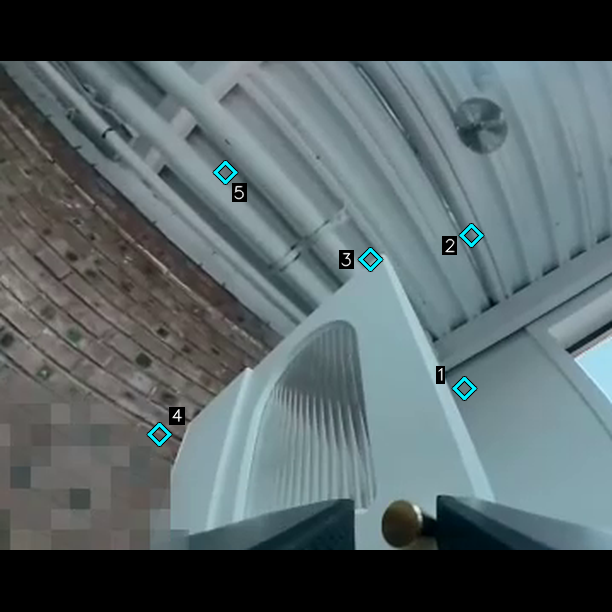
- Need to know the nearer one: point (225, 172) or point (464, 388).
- Point (225, 172)
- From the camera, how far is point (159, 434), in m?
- Around 0.63 metres
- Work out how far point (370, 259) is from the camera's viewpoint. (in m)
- Around 1.55 metres
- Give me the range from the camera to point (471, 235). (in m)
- Around 1.37 metres
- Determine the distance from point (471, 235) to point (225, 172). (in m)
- Around 1.34 metres
